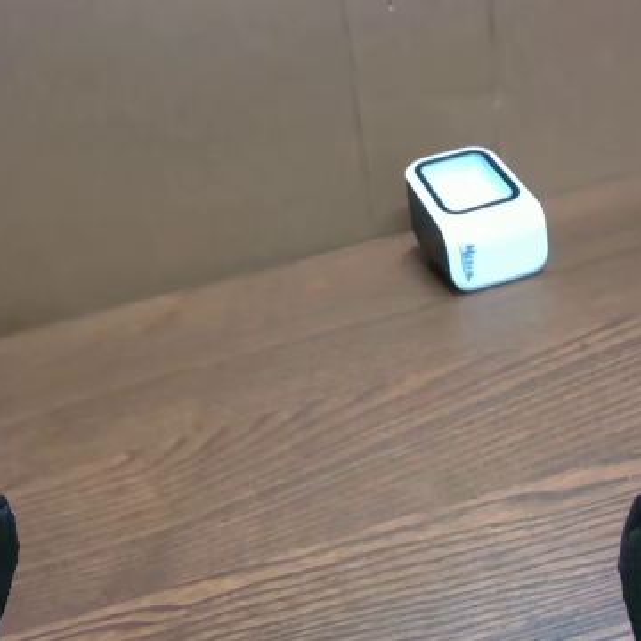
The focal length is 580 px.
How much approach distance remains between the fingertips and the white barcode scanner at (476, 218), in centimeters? About 40.0 centimeters
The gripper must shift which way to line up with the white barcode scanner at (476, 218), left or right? Right
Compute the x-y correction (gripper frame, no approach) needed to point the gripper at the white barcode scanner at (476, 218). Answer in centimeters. 13.8 centimeters right / 6.1 centimeters down
